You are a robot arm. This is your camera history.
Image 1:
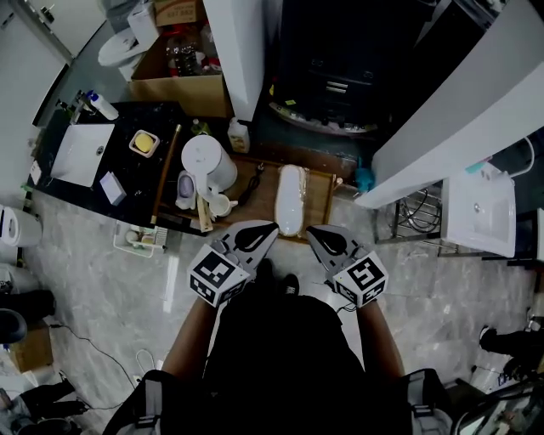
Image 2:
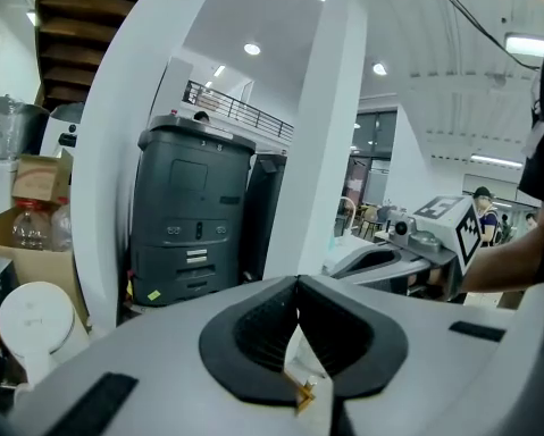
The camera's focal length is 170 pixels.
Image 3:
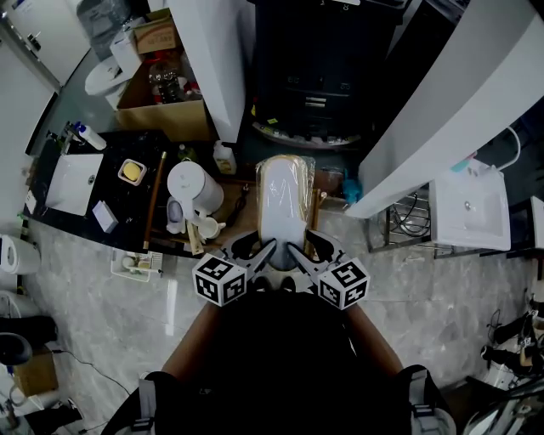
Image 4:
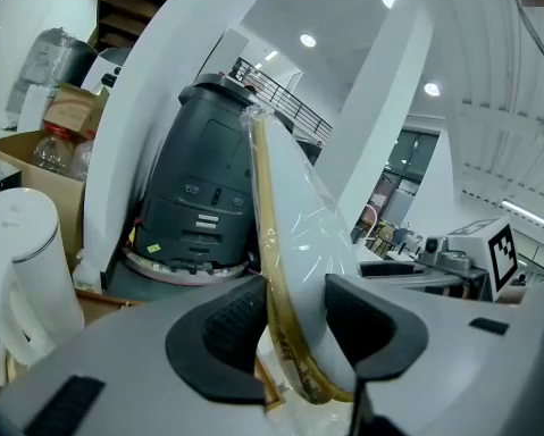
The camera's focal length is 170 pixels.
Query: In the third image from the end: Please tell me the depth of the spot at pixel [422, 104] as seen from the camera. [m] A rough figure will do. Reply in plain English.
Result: The spot at pixel [422, 104] lies at roughly 1.7 meters from the camera.
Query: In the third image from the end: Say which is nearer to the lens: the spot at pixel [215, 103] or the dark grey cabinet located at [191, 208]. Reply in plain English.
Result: Between the spot at pixel [215, 103] and the dark grey cabinet located at [191, 208], the one that comes first in depth is the dark grey cabinet located at [191, 208].
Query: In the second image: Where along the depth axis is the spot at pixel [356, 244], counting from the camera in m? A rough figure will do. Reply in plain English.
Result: The camera sees the spot at pixel [356, 244] at a depth of 1.2 meters.
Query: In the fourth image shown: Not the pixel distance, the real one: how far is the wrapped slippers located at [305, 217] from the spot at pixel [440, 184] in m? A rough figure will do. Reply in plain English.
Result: Straight-line distance, the wrapped slippers located at [305, 217] to the spot at pixel [440, 184]: 6.2 meters.
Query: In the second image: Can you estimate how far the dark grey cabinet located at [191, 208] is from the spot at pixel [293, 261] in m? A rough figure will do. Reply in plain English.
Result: Measured point to point, the spot at pixel [293, 261] and the dark grey cabinet located at [191, 208] are 0.5 meters apart.
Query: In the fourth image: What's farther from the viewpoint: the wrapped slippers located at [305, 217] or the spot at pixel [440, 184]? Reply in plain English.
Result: Of the wrapped slippers located at [305, 217] and the spot at pixel [440, 184], the more remote from the camera is the spot at pixel [440, 184].
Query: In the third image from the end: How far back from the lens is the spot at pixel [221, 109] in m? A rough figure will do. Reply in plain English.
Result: In camera coordinates, the spot at pixel [221, 109] has a depth of 5.1 meters.
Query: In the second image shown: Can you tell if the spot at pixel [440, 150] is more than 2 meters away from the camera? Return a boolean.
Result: true
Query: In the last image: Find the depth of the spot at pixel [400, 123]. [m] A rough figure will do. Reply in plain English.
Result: The scene depth at the spot at pixel [400, 123] is 0.6 meters.
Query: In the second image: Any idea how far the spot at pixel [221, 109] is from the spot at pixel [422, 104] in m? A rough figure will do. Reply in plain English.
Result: The estimated distance from the spot at pixel [422, 104] to the spot at pixel [221, 109] is 5.7 meters.
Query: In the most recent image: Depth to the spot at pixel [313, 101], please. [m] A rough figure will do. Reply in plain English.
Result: The scene depth at the spot at pixel [313, 101] is 5.1 meters.
